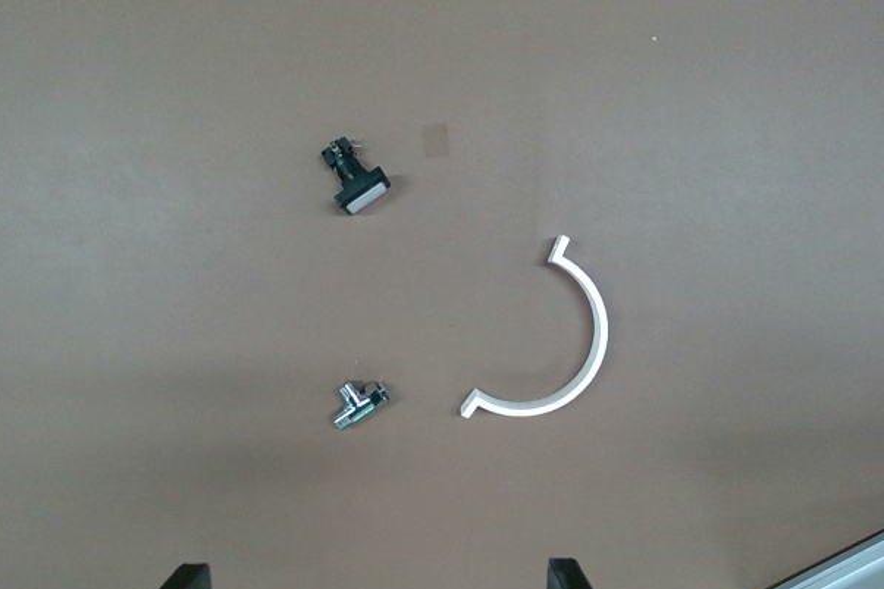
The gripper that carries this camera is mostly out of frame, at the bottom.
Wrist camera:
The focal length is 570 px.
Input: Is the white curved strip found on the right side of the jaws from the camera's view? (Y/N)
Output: Y
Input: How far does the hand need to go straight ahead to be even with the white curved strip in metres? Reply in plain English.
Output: Still 0.384 m.
